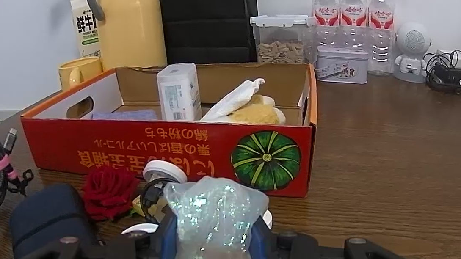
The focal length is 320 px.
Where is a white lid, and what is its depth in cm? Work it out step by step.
Pixel: (154, 169)
Edges: (143, 170), (183, 171)
Span in the image = sqrt((183 - 143)^2 + (171 - 170)^2) = 40 px
Physical span ≈ 3.7 cm
Distance from the camera = focal length * physical span / span in the image = 320 * 3.7 / 40 = 29.6 cm
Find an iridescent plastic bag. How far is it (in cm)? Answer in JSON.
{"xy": [218, 211], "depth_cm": 13.7}
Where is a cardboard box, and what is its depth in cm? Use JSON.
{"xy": [270, 158], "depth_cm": 26.4}
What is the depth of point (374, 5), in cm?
58.4
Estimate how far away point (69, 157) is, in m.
0.33
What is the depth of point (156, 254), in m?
0.09
